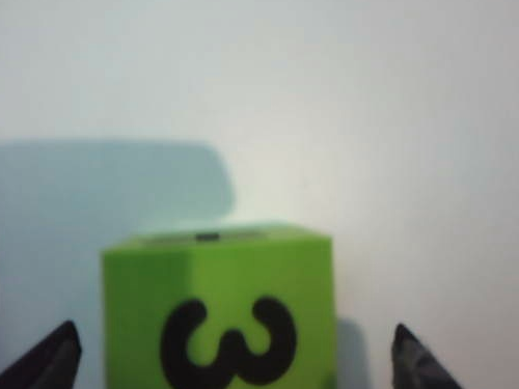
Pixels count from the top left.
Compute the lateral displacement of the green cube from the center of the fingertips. Left: 0.3 centimeters
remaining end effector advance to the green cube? About 0.9 centimeters
